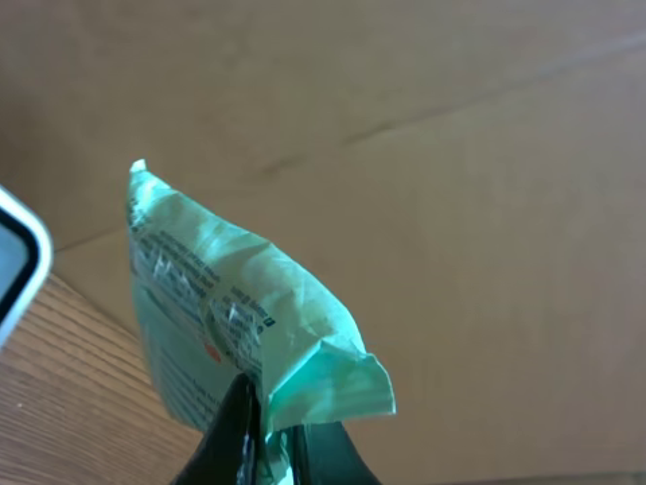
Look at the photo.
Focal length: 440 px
Q: Distance of the spot at pixel (217, 341) from the lens? Measure in cm. Just the number.
A: 10
Q: How far are the spot at pixel (221, 442) and the spot at pixel (182, 134) from each other? Measure in cm. Just the number.
A: 22
Q: Which is at a greater distance from the camera, the spot at pixel (425, 298) or the spot at pixel (221, 442)?
A: spot at pixel (425, 298)
Q: Find the depth of the spot at pixel (330, 384). Measure in cm. Just the number.
A: 8
